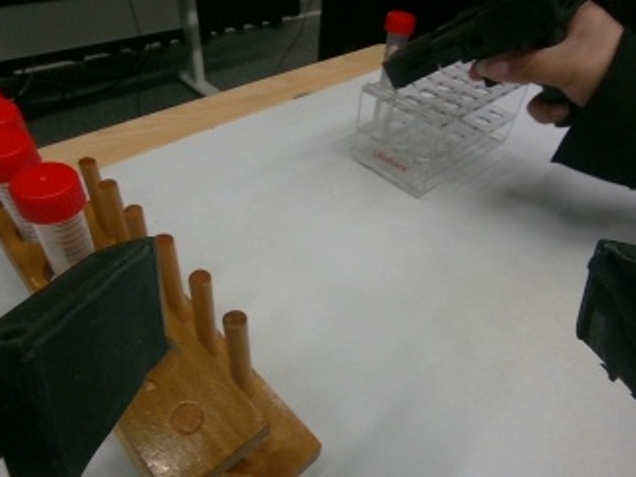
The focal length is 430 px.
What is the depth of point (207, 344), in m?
0.22
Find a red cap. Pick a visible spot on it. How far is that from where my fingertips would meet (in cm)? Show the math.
Where the fingertips would meet: at (366, 267), depth ≈ 11.4 cm
Red cap: at (46, 191), depth ≈ 13.8 cm
Forward = object depth − fingertip depth = 13.8 − 11.4 = 2.4 cm
Right of the fingertips ≈ -10.1 cm
Down from the fingertips ≈ -2.3 cm
Total distance = √(forward² + right² + down²) = √(2.4² + (-10.1)² + (-2.3)²) = 10.6 cm
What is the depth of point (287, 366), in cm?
24.5
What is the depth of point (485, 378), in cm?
24.9
